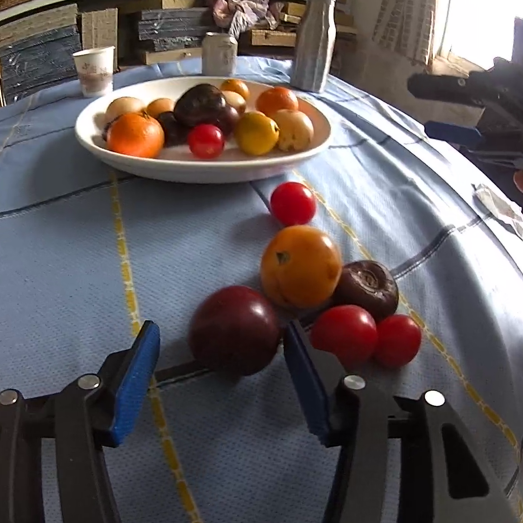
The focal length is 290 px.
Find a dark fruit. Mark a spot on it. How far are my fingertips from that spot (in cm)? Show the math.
Where the fingertips would meet: at (219, 331), depth ≈ 13.1 cm
Dark fruit: at (233, 329), depth ≈ 10.2 cm
Ahead = object depth - fingertip depth = 10.2 - 13.1 = -2.9 cm
Right of the fingertips ≈ 0.5 cm
Down from the fingertips ≈ -0.9 cm
Distance = √(ahead² + right² + down²) = √((-2.9)² + 0.5² + (-0.9)²) = 3.1 cm
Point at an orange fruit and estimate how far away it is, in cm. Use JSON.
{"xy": [135, 134], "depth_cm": 19.6}
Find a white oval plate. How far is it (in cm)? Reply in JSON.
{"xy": [174, 166], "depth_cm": 17.5}
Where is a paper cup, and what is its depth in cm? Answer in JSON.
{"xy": [94, 66], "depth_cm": 35.2}
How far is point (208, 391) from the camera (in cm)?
12.1
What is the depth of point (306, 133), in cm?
23.3
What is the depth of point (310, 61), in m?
0.411
